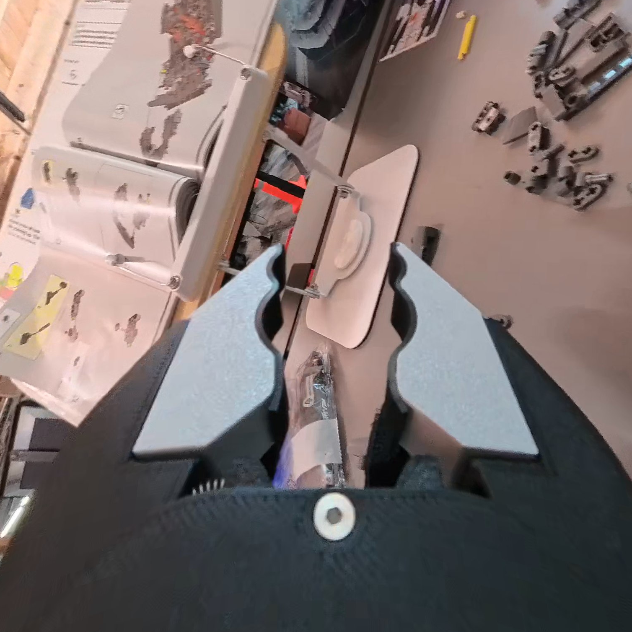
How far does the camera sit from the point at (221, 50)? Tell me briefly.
From the lens, the point at (221, 50) is about 30 cm away.
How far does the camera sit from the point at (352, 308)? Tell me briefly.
From the lens, the point at (352, 308) is about 37 cm away.
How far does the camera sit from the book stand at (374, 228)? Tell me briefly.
From the lens, the book stand at (374, 228) is about 36 cm away.
